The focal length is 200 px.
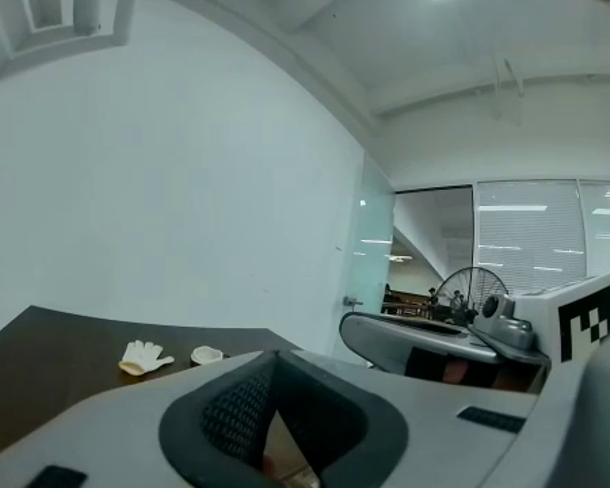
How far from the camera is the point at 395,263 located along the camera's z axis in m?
4.787

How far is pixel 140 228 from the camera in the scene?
726mm

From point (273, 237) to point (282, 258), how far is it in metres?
0.156

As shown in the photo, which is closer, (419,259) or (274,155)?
(274,155)

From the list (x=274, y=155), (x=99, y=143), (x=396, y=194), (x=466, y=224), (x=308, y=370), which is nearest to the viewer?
(x=308, y=370)

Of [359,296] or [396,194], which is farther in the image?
[396,194]

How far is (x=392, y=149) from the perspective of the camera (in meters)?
2.772

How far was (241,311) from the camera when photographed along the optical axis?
1.115m

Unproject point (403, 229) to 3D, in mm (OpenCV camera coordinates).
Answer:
(1740, -259, 3525)

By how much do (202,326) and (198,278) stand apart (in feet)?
0.851

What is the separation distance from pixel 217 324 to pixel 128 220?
0.698m

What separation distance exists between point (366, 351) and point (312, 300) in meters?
1.486

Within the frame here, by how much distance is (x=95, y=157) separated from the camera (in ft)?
1.853

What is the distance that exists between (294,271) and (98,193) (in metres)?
1.212

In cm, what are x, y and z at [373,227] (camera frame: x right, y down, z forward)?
(75.0, -18.7, 222.5)

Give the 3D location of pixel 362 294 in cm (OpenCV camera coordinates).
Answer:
(60.8, 52.5, 209.4)

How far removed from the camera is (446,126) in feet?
7.649

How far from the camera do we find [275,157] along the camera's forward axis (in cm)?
128.1

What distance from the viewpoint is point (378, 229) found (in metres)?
2.312

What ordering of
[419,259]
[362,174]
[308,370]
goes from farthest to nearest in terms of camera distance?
[419,259] > [362,174] > [308,370]

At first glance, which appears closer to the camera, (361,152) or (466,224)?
(361,152)

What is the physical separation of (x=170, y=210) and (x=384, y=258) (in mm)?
2269

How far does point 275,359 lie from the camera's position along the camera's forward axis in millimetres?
96
